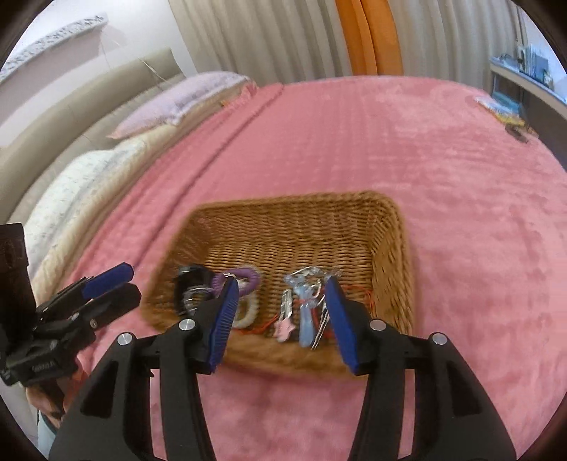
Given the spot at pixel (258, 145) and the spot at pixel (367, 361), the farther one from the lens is the spot at pixel (258, 145).
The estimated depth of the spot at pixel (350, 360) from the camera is 71 millimetres.
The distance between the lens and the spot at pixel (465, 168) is 283 millimetres.
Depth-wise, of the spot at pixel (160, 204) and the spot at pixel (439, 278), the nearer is the spot at pixel (439, 278).
